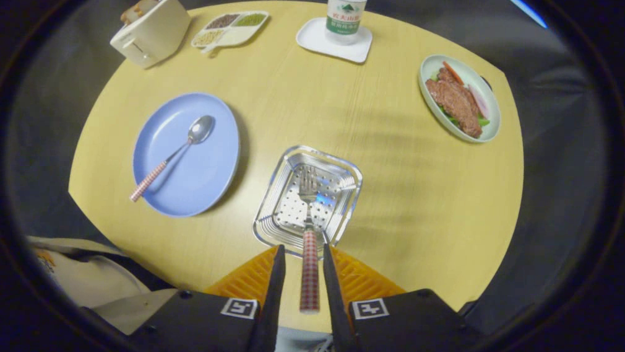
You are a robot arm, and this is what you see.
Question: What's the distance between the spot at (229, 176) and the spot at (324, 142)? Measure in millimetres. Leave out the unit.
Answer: 147

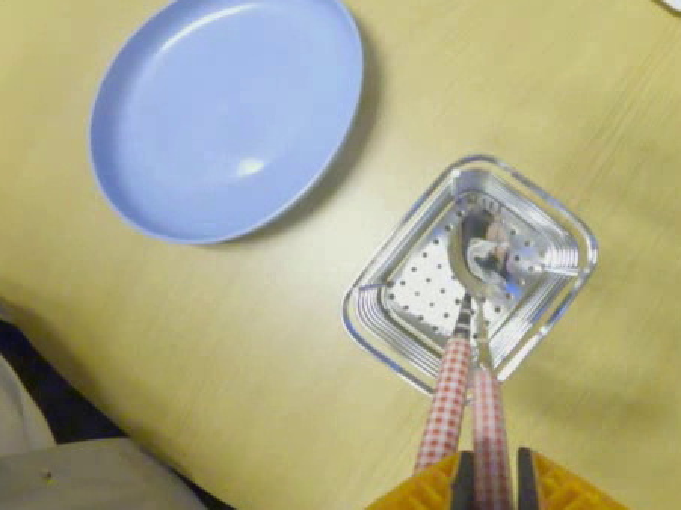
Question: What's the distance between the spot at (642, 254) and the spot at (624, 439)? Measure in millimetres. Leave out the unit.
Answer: 150

